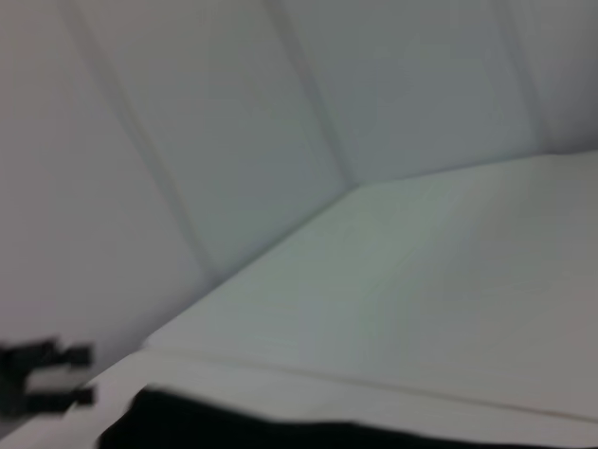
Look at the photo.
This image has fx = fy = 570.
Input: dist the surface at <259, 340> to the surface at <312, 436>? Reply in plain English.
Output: Looks like 22.7 centimetres.
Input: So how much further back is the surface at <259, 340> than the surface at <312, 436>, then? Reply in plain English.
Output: Just about 21.7 centimetres.
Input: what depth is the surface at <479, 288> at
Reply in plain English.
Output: 58.9 centimetres, roughly.
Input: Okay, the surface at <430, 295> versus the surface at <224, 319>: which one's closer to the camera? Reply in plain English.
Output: Pretty sure it's the surface at <430, 295>.
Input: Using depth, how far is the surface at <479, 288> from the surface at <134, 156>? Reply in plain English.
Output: Somewhere around 53.9 centimetres.
